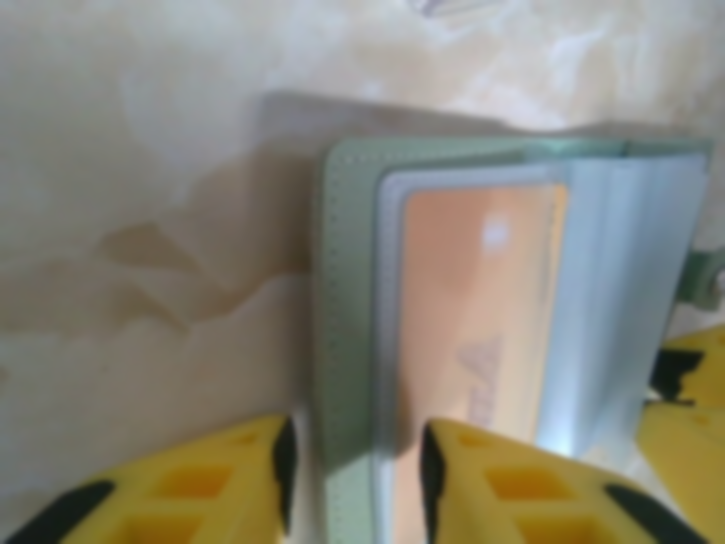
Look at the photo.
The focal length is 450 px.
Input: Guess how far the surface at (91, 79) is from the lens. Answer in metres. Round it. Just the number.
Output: 0.06
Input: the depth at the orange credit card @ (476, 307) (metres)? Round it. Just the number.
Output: 0.10
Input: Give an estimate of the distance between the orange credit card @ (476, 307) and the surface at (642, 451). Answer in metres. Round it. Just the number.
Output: 0.09
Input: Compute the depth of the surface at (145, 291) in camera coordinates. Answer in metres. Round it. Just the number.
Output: 0.07
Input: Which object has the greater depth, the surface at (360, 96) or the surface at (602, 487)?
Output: surface at (360, 96)
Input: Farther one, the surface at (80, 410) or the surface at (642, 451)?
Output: surface at (642, 451)
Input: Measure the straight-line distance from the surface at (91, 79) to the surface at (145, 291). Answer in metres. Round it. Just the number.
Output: 0.03
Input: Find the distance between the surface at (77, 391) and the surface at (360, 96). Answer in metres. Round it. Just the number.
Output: 0.07
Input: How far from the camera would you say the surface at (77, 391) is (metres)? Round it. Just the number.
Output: 0.07
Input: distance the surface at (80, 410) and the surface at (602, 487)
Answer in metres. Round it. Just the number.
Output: 0.08
